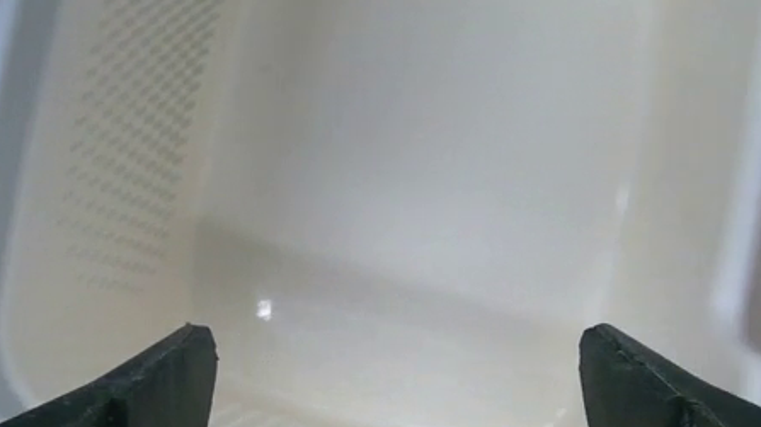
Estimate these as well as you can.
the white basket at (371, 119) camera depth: 43.7 centimeters
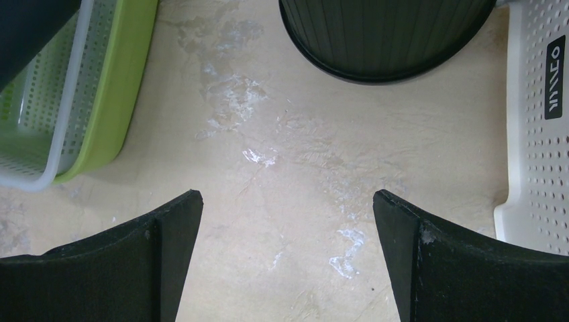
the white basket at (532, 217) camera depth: 24.7 centimeters
